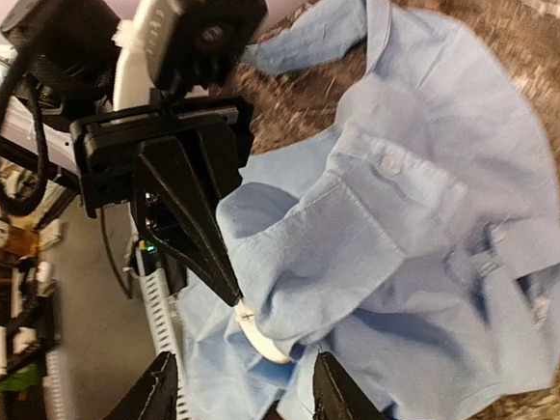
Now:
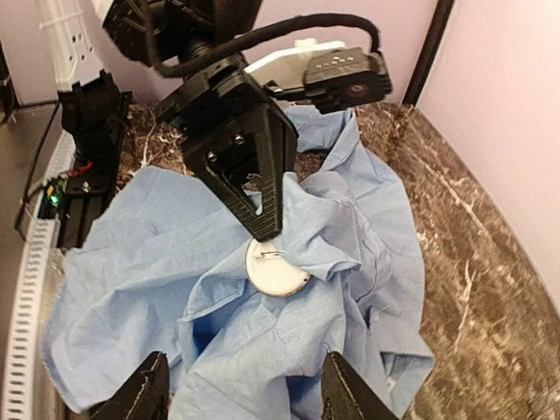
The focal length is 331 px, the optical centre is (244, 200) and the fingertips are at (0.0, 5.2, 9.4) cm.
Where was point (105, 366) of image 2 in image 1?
[228, 403]
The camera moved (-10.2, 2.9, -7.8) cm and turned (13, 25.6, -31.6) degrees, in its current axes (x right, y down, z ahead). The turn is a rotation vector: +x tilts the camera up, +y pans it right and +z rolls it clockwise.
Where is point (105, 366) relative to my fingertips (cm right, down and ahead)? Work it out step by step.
Match in image 1: (228, 403)
Lens distortion: large, but it mostly cancels out here
With the camera's turn undone = (228, 403) rotated by (-13, -25.6, 31.6) degrees = (-145, 485)
Shift in x = -145 - 105 = -250 px
Pixels from centre = -145 - 244 = -389 px
Depth = (focal length * move right - pixels from centre * move ahead) / shift = (331 * (-10.2) - (-389) * (-7.8)) / (-250) = (-3376.2 - 3034.2) / (-250) = -6410.4 / (-250) = 25.6 cm
Right of the camera: about -12.6 cm
Down from the camera: about 15.0 cm
Offset = (right, down, depth) - fingertips = (-12.6, 15.0, 25.6) - (0.0, 5.2, 9.4) = (-12.6, 9.8, 16.2) cm
Between the fingers? no
